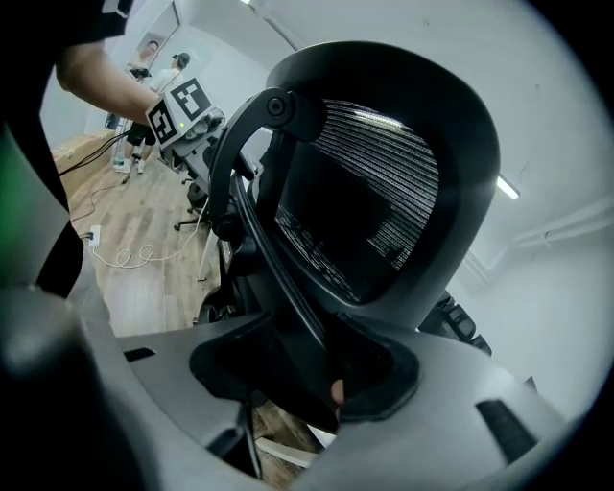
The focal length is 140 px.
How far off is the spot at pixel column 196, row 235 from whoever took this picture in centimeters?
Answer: 131.4 centimeters
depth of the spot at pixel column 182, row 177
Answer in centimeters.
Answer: 180.6 centimeters
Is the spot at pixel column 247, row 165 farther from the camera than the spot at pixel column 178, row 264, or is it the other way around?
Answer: the spot at pixel column 178, row 264
